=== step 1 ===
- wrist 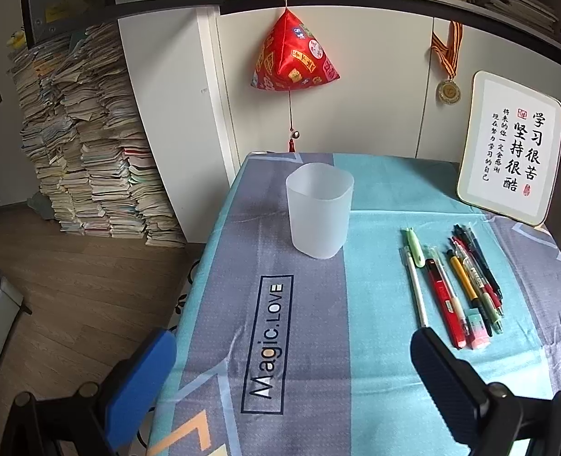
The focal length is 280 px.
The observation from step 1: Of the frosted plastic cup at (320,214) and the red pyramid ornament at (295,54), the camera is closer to the frosted plastic cup.
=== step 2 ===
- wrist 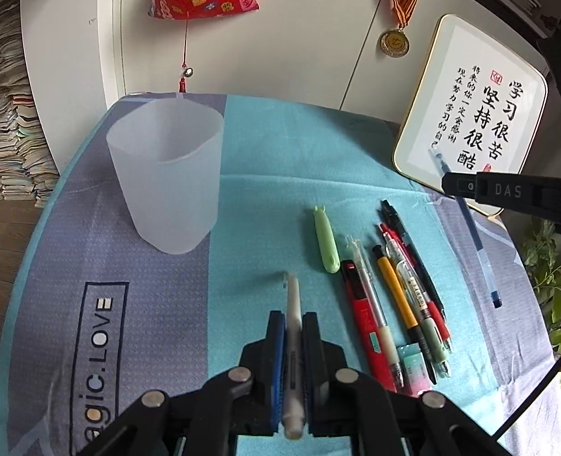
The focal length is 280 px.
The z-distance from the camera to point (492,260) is 0.278 m.
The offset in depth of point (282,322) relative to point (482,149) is -0.185 m.
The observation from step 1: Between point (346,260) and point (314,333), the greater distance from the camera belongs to point (346,260).
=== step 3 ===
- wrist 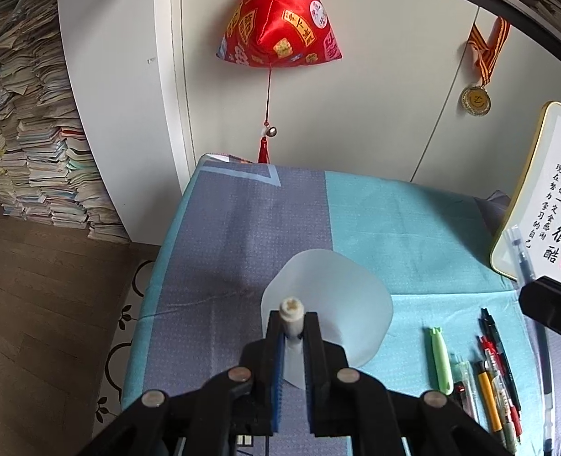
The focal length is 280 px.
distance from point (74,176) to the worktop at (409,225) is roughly 0.951 m
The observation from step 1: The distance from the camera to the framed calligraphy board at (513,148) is 0.339 m.
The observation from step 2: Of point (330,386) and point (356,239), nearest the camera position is point (330,386).
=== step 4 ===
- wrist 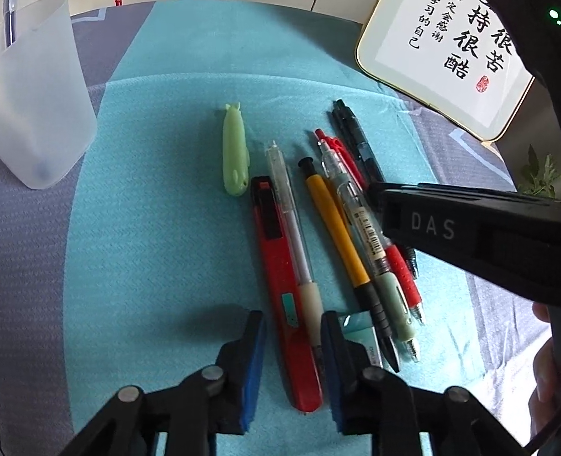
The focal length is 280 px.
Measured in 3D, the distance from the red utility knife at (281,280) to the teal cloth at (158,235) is 0.067 m.
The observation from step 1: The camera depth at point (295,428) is 0.202 m.
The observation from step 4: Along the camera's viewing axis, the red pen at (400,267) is 0.149 m out.
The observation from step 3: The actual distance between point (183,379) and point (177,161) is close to 0.507 m.
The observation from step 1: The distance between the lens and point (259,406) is 0.220 m.
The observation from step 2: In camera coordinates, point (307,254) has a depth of 0.234 m.
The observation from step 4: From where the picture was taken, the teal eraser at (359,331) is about 0.127 m away.
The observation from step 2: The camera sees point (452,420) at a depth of 0.050 m.
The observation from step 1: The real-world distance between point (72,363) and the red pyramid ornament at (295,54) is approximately 1.203 m.
